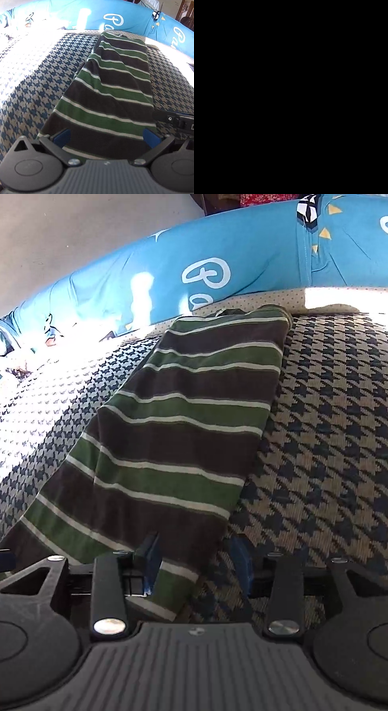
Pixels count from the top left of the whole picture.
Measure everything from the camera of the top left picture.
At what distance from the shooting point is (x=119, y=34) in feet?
1.169

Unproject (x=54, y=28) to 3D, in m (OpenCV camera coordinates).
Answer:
(-0.189, -0.293, 0.389)

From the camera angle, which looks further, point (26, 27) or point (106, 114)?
point (26, 27)

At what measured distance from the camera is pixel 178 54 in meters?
0.392

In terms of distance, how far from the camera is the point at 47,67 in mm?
265

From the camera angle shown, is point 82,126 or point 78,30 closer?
point 82,126

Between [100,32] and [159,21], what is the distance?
27.0 centimetres

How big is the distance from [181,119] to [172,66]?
0.332 meters

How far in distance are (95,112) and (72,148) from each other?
7.6 centimetres

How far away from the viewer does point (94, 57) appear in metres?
0.253

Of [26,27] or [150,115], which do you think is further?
[26,27]

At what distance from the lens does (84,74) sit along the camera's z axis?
22.3 centimetres

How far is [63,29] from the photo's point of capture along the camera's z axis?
38.7cm

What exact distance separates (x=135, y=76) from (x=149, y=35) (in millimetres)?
285

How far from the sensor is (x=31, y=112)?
18.4 cm

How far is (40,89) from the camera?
218 millimetres

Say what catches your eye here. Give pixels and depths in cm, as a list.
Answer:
- knit green-and-brown striped shirt [111,92]: 22.8 cm

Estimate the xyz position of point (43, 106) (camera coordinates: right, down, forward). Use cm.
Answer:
(-10.3, 1.7, 19.9)
